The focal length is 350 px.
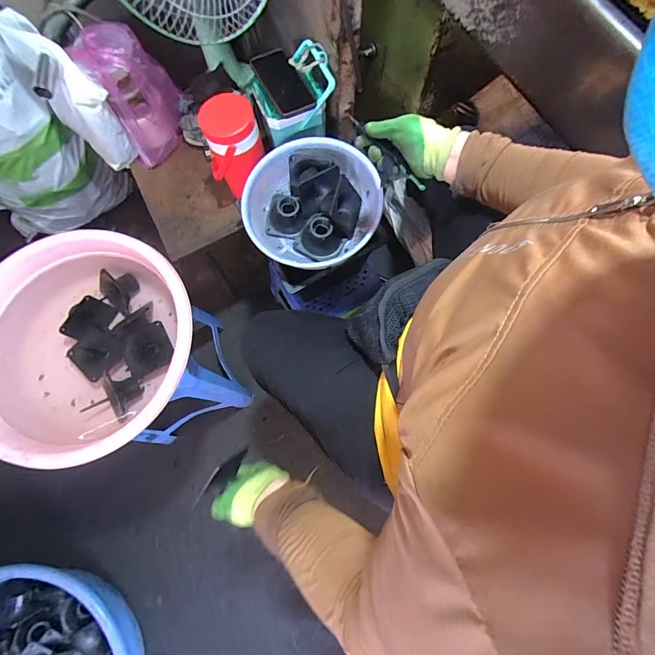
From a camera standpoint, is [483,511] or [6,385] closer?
[483,511]

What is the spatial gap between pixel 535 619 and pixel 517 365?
3.36 inches

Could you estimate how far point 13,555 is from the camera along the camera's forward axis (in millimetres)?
896

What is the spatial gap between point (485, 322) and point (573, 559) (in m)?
0.108

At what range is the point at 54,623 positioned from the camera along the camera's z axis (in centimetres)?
87.8

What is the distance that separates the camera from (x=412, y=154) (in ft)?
1.570

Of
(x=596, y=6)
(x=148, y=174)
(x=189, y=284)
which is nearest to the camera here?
(x=596, y=6)

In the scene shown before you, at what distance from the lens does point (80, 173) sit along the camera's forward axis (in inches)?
42.80

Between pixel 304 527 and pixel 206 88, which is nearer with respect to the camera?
pixel 304 527

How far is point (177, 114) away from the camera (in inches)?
33.65

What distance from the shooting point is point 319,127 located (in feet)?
2.481

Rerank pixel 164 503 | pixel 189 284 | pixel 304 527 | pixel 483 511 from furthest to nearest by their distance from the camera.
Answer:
pixel 189 284 > pixel 164 503 > pixel 304 527 > pixel 483 511

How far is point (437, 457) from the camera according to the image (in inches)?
6.11

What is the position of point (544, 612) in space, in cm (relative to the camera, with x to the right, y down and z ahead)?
(5.9, 7.7, 9.5)

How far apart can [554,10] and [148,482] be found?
1362 mm

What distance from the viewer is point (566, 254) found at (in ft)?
0.578

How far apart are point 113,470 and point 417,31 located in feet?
4.445

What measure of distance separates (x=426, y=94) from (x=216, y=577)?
1437mm

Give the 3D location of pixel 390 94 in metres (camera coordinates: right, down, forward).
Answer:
(0.160, -0.592, 0.894)

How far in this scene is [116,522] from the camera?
3.364ft

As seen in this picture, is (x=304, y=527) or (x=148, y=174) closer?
(x=304, y=527)

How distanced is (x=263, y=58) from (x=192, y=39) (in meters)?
0.138

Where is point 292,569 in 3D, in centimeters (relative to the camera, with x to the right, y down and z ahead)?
(-3.6, 25.0, 36.3)
